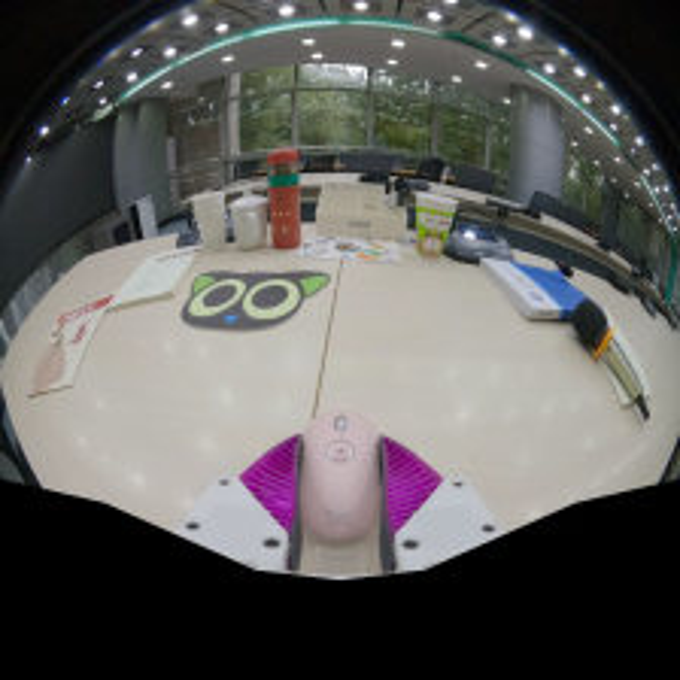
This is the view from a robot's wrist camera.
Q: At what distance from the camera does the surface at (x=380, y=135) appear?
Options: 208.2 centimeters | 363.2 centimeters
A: 363.2 centimeters
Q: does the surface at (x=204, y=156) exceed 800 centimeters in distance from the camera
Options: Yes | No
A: No
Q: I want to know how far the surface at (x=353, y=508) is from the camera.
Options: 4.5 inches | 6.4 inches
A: 4.5 inches
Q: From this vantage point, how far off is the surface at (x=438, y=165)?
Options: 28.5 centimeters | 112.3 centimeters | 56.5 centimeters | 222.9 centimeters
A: 222.9 centimeters
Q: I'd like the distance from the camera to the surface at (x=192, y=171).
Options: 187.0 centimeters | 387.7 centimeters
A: 387.7 centimeters
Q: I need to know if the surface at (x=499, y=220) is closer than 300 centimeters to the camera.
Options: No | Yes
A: Yes
